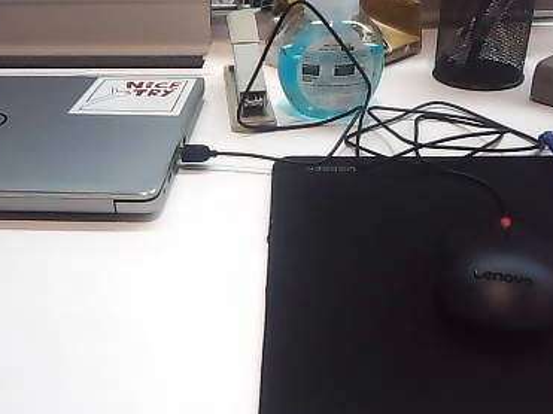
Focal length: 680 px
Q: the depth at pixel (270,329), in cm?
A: 33.4
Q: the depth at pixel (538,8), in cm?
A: 80.6
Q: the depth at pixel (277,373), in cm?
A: 30.8
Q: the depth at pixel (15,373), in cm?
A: 31.3
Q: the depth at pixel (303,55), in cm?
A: 55.1
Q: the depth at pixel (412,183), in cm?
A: 46.7
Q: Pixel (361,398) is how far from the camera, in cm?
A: 29.4
